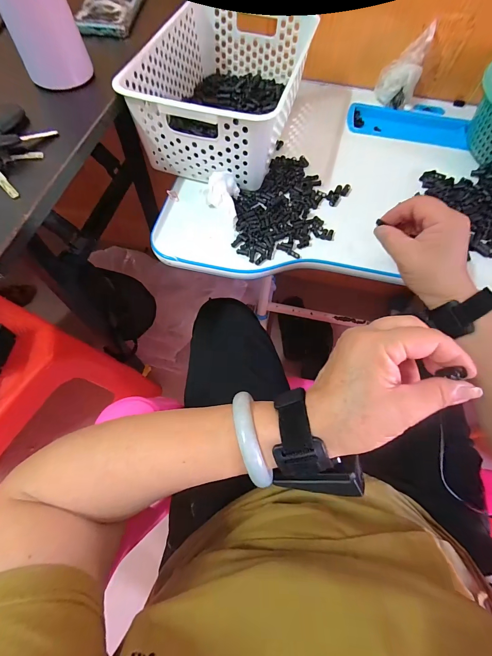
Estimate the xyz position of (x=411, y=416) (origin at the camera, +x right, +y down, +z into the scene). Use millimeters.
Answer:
(102, 55, 182)

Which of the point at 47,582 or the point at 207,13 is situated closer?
the point at 47,582

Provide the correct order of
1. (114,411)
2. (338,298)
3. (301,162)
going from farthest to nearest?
(338,298) → (301,162) → (114,411)

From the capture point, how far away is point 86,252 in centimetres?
56.5

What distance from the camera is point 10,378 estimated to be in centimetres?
49.0

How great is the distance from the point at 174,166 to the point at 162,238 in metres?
0.12

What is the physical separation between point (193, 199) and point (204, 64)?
12.95 inches

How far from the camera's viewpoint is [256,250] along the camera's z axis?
0.39 m

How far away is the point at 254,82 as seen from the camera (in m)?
0.53

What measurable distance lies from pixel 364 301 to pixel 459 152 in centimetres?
48.7

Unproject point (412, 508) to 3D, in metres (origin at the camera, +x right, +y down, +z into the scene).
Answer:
(0.192, 0.208, 0.340)

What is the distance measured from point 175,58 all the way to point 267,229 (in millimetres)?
335

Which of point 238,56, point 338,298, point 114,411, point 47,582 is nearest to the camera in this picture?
point 47,582

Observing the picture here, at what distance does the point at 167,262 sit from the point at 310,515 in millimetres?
335

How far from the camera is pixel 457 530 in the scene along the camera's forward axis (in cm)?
35.9

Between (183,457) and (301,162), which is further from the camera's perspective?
(301,162)

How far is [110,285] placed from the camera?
2.083 feet

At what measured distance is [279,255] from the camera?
389 millimetres

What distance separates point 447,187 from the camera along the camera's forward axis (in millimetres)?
440

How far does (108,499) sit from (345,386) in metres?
0.18

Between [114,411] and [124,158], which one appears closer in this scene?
[114,411]

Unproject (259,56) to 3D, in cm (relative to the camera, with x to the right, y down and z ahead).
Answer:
(2.4, -48.9, 53.0)

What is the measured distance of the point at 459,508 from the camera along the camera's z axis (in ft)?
1.20
